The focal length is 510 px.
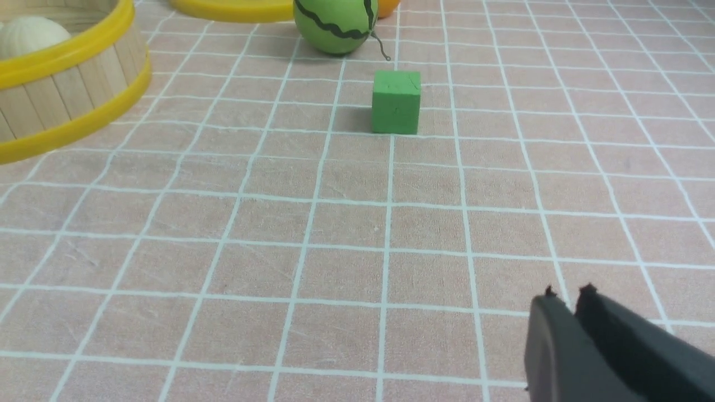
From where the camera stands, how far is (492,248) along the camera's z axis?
0.987ft

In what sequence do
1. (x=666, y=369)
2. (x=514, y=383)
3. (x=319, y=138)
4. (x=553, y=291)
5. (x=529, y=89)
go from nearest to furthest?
(x=666, y=369), (x=514, y=383), (x=553, y=291), (x=319, y=138), (x=529, y=89)

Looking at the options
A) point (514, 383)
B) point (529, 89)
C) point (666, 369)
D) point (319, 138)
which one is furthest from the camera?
point (529, 89)

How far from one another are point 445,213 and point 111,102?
0.877ft

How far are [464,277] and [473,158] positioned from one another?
113 mm

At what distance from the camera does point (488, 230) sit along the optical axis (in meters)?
0.31

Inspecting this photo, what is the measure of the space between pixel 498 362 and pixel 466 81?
0.917 feet

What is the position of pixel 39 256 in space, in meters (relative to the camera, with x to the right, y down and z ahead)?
(-0.189, 0.026, 0.292)

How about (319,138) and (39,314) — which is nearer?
(39,314)

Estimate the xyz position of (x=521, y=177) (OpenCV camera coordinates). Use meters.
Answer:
(0.106, -0.023, 0.350)

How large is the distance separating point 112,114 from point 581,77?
0.40m

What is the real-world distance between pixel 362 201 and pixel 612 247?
154mm

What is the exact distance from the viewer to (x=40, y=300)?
10.60 inches

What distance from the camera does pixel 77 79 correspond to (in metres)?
0.36

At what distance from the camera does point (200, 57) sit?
1.568ft

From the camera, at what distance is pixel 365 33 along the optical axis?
45.6cm

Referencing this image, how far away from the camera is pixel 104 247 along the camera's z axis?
0.978ft

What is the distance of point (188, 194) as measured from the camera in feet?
1.09

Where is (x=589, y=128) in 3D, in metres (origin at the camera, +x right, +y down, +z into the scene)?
(0.173, -0.064, 0.396)

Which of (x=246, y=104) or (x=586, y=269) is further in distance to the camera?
(x=246, y=104)

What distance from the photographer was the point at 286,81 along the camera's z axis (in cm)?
44.7

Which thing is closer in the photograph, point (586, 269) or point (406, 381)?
point (406, 381)

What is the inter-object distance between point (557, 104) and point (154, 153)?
319 millimetres
